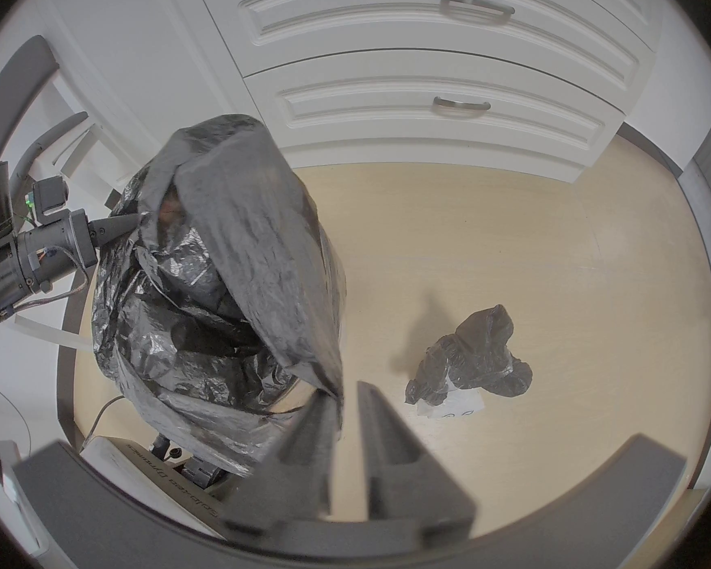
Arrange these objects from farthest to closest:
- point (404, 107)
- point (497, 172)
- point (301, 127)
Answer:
point (497, 172)
point (301, 127)
point (404, 107)

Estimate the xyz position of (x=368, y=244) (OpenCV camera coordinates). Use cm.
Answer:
(2.6, -7.8, 40.6)

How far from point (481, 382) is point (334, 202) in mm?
424

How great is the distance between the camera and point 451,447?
0.910 ft

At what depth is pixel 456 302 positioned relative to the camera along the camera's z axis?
1.153 ft

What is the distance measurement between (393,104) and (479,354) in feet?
1.400

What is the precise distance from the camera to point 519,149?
0.353 meters

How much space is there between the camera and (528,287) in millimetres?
342

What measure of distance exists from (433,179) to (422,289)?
0.873 feet

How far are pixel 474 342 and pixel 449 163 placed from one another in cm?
44.2

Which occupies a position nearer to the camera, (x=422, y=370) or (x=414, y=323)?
(x=422, y=370)

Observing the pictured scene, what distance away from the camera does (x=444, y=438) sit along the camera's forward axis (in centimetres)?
28.5

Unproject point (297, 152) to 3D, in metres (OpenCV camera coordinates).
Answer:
(-0.138, -0.320, 0.445)

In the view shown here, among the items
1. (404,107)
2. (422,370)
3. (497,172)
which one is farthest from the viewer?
(497,172)

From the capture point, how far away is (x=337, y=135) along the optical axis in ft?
1.288

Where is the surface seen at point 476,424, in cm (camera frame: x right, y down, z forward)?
(20.1, 23.1, 28.4)

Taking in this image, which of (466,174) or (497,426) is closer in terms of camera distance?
(497,426)

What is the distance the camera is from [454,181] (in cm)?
43.2

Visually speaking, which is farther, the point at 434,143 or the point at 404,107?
the point at 434,143

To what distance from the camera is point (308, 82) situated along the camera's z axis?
0.277 m

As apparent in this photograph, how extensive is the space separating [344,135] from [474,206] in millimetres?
320

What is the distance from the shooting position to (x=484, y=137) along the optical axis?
13.65 inches

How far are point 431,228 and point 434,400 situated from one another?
308 mm
